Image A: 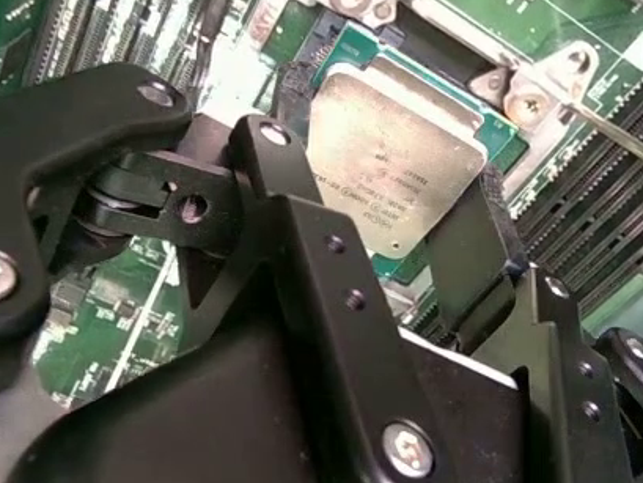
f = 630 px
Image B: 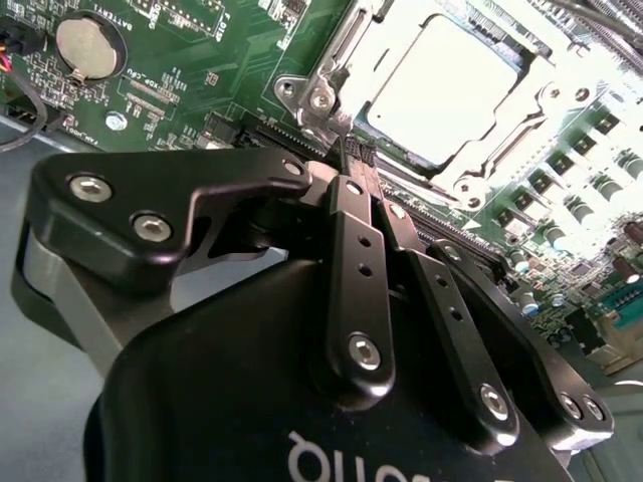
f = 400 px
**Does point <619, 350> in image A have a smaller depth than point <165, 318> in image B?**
No.

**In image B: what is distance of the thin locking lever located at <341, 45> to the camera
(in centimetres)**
13.3 centimetres.

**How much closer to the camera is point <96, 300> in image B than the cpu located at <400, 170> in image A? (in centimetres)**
8.0 centimetres.

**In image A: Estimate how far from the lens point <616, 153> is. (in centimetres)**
14.6 centimetres.

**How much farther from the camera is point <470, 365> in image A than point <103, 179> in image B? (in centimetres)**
2.1 centimetres.

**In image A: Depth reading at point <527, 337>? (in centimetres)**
11.0 centimetres.

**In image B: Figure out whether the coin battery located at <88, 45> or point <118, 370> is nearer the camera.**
Point <118, 370>.

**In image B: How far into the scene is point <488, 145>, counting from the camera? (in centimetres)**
15.3 centimetres.

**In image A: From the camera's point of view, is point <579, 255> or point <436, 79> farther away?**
Point <579, 255>.

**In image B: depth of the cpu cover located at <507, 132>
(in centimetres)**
15.0 centimetres.

